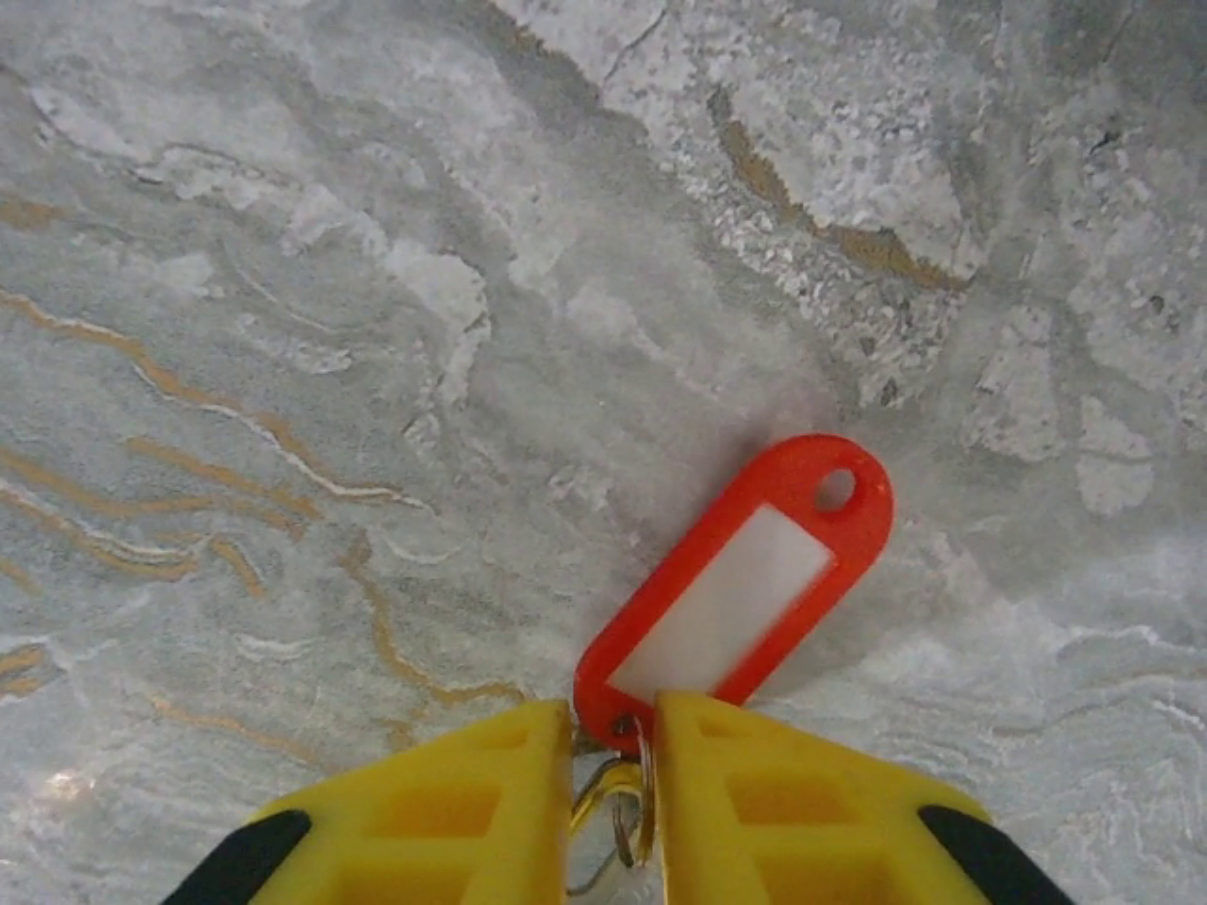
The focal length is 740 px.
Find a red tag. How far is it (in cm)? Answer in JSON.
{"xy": [768, 560], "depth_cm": 9.0}
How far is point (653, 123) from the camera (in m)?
0.09
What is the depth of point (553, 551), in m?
0.09
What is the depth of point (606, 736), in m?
0.09
